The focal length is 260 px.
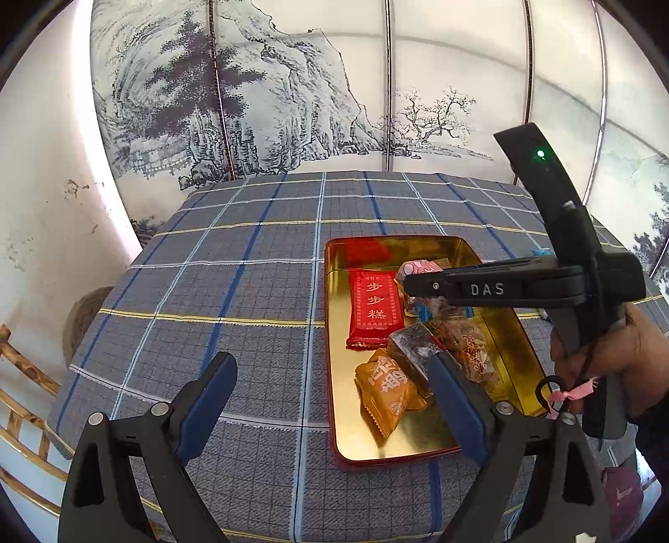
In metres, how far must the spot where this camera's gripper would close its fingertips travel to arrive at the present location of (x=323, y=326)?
0.13

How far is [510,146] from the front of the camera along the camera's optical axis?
99 millimetres

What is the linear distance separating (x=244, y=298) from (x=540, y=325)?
0.37m

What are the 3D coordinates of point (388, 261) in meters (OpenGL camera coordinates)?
(0.071, 0.029, -0.323)

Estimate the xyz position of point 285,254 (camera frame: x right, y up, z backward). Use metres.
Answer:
(-0.068, 0.042, -0.362)

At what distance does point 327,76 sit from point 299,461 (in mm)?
815

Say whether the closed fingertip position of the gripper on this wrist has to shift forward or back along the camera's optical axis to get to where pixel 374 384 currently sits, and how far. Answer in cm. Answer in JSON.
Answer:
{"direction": "forward", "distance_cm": 4.7}

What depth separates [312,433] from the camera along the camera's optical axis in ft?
0.60

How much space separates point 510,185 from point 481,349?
692 mm

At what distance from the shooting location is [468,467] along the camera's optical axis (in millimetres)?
146

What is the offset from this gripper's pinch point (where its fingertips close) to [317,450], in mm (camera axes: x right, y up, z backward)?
(-12, -95, -40)

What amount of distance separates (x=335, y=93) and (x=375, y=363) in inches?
28.46

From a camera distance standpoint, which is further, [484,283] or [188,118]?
[188,118]

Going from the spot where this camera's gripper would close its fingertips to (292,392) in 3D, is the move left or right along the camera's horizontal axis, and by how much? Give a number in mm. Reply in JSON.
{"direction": "left", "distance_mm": 35}

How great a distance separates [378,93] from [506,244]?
0.56 metres

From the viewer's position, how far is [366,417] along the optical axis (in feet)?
0.62

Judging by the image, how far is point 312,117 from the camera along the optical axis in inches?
24.92

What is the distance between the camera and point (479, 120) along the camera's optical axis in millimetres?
602

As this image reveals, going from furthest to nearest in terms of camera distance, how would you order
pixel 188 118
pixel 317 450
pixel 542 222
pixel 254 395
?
pixel 188 118, pixel 542 222, pixel 254 395, pixel 317 450

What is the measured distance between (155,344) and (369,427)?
0.25 meters

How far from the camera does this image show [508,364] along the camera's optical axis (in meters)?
0.20

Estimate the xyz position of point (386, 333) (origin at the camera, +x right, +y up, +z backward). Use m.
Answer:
(0.052, -0.048, -0.241)

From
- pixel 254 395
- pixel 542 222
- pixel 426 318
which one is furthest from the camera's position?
pixel 542 222

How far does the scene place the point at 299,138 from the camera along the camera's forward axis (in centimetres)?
67.5

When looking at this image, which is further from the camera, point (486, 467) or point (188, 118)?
point (188, 118)

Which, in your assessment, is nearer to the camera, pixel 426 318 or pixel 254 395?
pixel 254 395

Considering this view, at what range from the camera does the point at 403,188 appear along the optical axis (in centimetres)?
54.4
